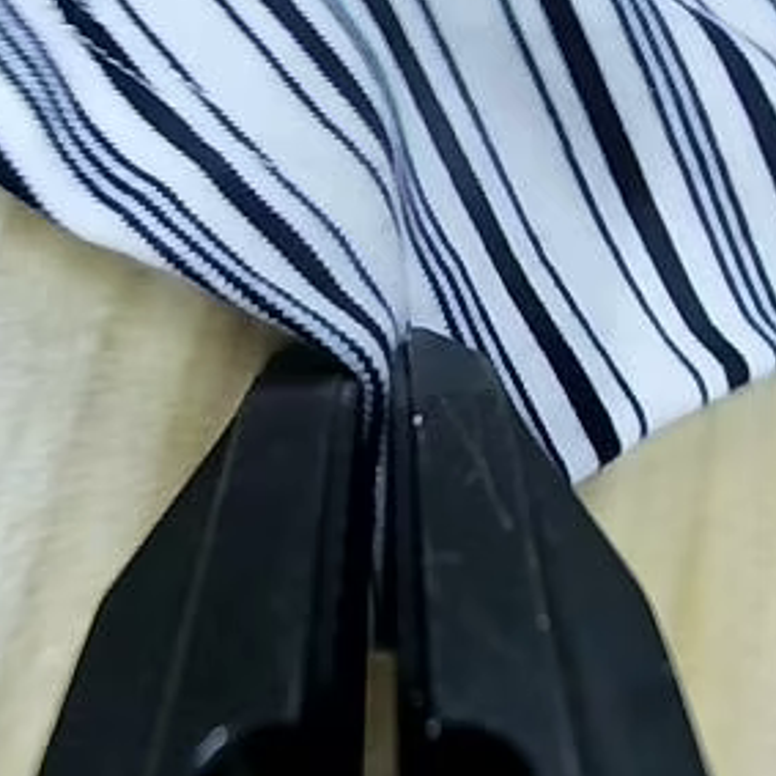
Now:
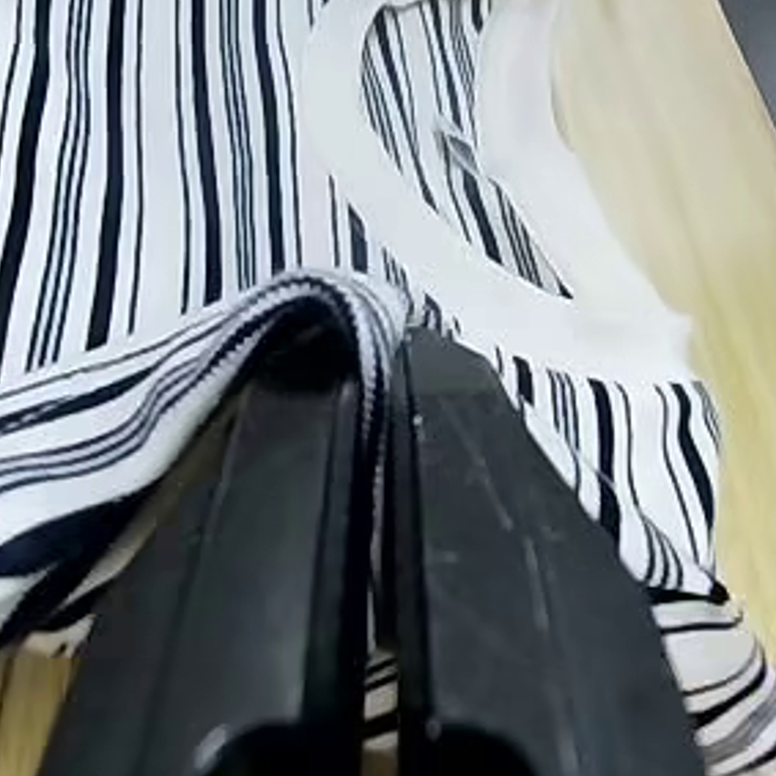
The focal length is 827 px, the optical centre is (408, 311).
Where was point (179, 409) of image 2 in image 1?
moved
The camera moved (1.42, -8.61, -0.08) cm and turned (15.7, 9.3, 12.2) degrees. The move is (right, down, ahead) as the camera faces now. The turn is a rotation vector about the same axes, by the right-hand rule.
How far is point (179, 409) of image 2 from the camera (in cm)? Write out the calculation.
Same point in image 1: it moved, so can't triangulate
Depth by eye: about 9.7 cm
